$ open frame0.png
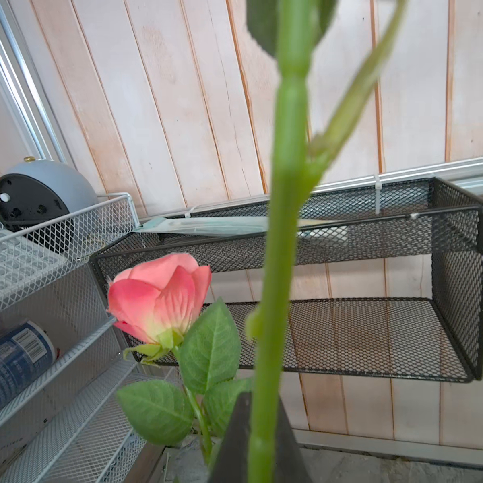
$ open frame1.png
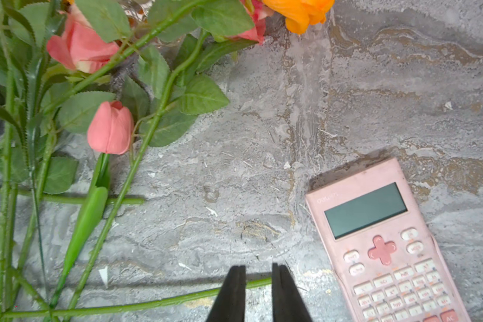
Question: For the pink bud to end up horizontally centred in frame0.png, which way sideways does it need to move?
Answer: Right

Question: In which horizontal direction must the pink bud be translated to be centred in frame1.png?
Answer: Right

